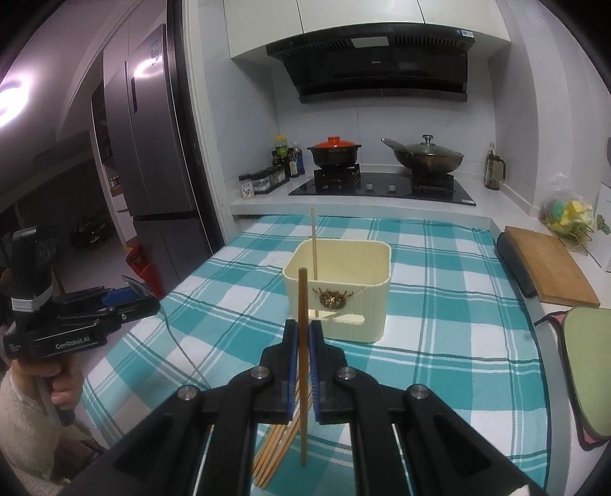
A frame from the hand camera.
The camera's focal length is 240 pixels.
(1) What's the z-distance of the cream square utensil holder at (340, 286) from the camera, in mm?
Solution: 316 mm.
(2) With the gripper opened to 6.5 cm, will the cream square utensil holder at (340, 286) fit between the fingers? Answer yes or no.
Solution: no
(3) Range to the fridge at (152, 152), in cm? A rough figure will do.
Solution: Close to 94 cm.
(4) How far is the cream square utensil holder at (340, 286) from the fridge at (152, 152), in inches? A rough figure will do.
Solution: Looks like 47 in.
